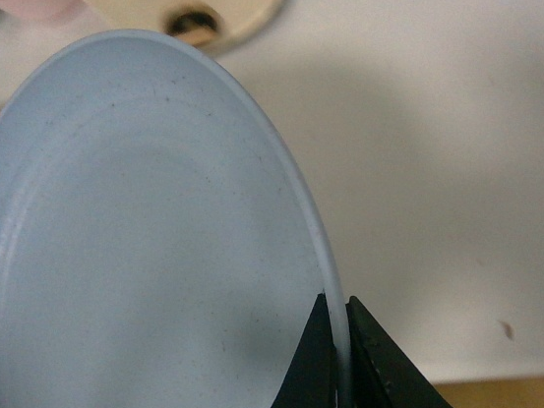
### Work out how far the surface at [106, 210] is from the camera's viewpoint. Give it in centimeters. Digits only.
16.9

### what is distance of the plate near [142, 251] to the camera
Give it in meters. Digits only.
0.154

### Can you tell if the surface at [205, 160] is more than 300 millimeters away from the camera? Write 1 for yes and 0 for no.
0

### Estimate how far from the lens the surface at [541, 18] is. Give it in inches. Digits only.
8.7

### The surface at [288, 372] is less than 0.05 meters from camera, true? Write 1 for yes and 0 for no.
0

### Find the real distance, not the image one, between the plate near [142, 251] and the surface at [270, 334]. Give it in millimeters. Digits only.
65

